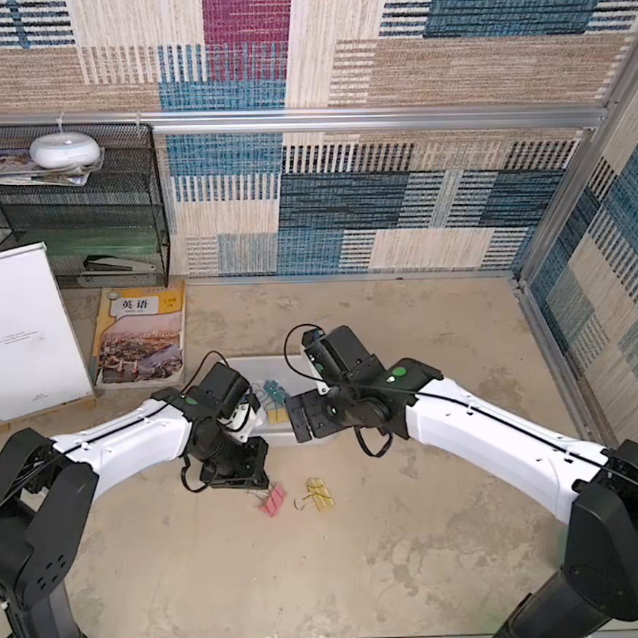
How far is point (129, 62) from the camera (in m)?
0.890
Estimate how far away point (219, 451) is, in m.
0.767
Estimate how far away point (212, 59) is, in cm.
89.2
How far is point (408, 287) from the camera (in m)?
1.212
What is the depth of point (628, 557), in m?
0.445
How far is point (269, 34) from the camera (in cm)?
86.4
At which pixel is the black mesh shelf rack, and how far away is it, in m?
(107, 231), 1.115 m
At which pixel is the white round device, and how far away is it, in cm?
(66, 151), 87.7 cm
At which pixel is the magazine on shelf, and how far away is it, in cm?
(17, 167), 91.7 cm
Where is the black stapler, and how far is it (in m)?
(98, 261), 1.124 m
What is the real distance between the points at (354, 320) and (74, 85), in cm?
67.9
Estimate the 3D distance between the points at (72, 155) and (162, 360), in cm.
40.4
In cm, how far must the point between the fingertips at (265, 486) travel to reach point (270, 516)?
5.0
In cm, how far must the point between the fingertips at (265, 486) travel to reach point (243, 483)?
8.6
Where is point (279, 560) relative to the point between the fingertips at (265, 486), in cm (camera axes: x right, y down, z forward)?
2.1, 11.1, -1.2
